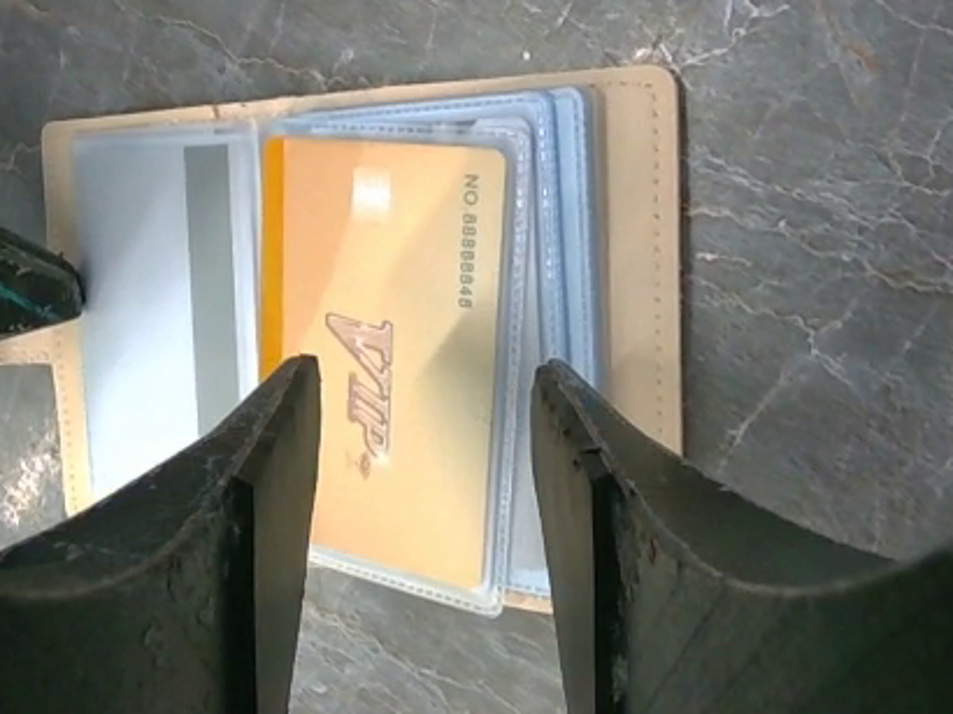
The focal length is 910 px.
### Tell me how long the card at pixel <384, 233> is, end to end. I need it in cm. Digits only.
8.8

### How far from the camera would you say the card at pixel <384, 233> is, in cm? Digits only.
18.0

